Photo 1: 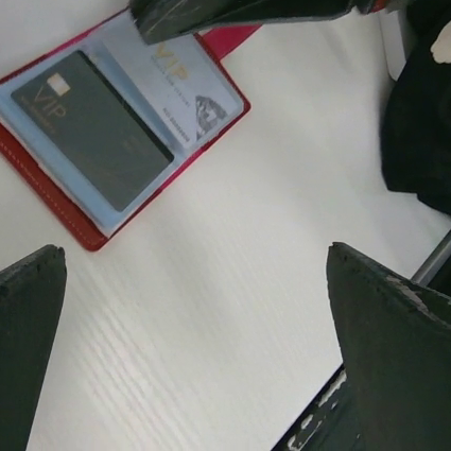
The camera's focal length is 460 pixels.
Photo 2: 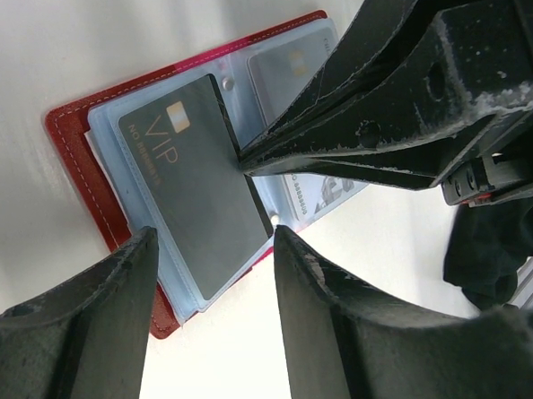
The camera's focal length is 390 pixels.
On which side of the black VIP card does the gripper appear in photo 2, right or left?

Right.

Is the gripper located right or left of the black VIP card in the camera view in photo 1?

Right.

